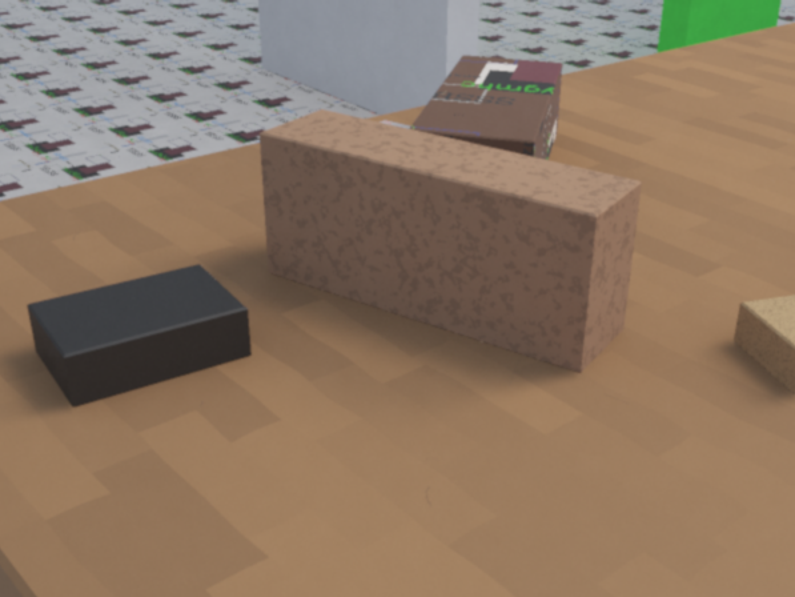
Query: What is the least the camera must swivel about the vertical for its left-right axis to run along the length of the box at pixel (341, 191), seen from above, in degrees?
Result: about 34 deg
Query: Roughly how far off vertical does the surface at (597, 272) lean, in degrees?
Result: about 0 deg
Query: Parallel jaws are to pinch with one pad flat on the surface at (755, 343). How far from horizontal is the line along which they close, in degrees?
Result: about 0 deg
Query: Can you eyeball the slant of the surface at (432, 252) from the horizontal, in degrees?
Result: about 90 deg
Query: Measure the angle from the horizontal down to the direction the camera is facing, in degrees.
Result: about 27 deg
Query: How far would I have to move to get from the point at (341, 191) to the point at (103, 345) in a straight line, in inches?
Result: about 4 inches
